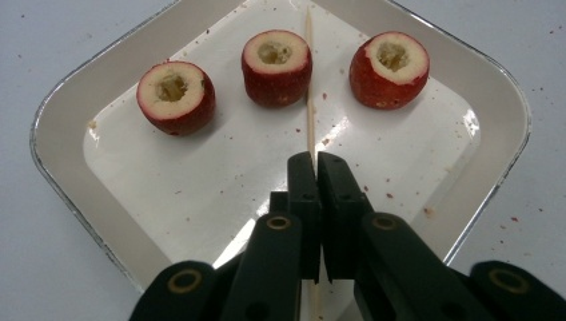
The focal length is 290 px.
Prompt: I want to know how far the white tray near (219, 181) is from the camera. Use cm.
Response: about 11.6 centimeters

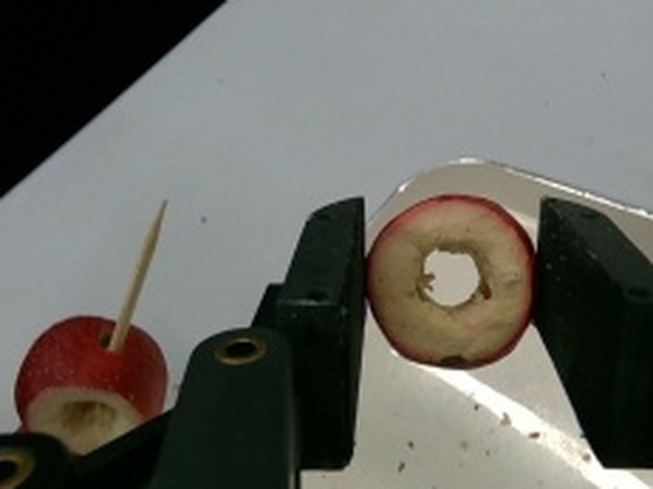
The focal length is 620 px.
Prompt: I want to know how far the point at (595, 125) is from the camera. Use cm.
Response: about 24.6 centimeters

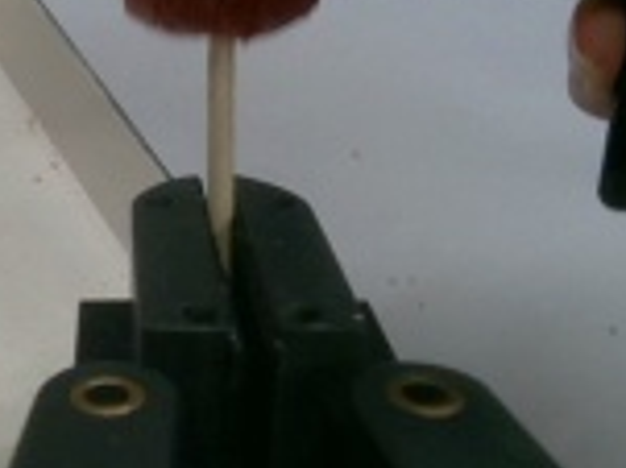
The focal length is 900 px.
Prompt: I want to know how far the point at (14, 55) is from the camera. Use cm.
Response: about 20.7 centimeters

